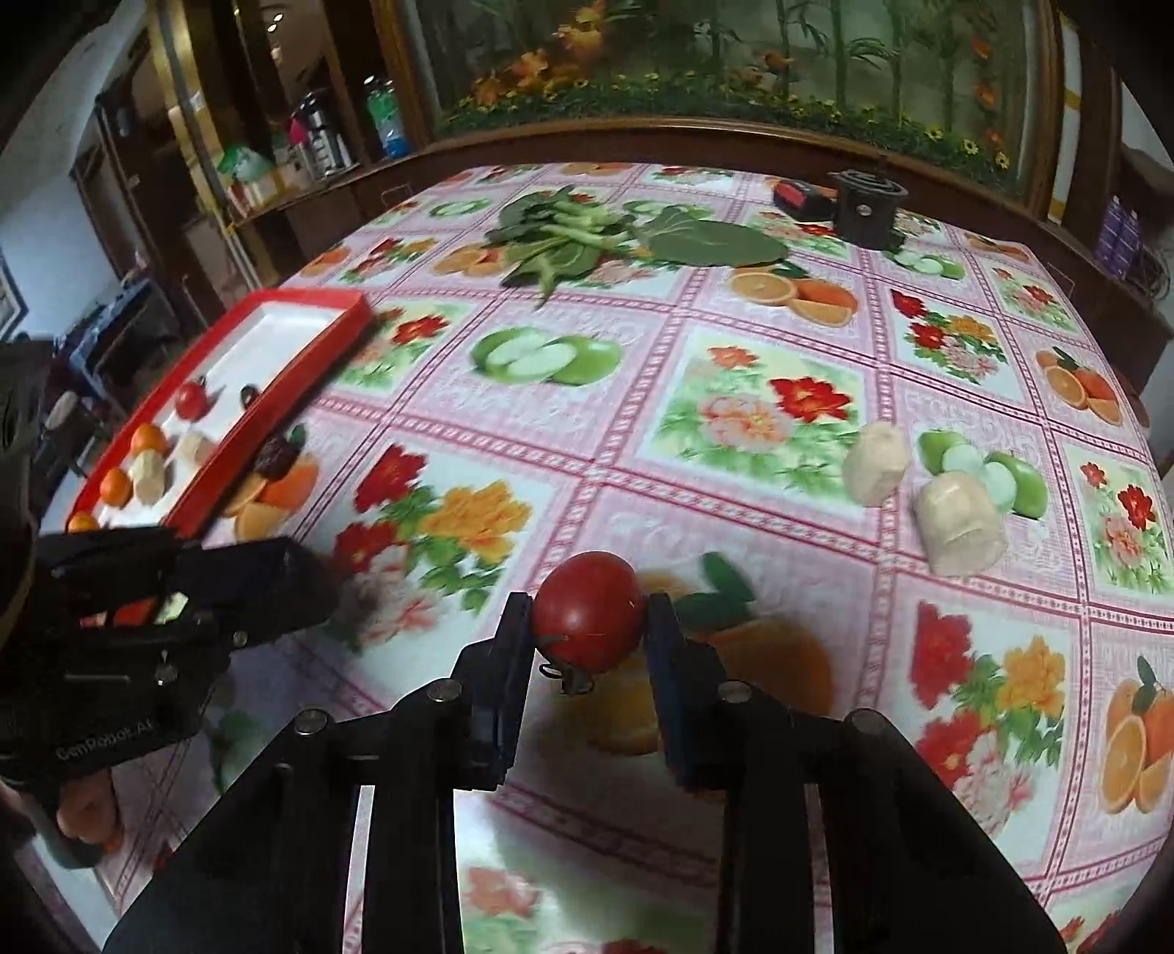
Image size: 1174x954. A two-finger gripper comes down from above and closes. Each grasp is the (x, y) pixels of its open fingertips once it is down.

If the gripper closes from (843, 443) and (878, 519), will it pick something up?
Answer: Yes

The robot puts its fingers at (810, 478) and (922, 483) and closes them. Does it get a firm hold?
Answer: No

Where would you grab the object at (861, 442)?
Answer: [[820, 495], [911, 461]]

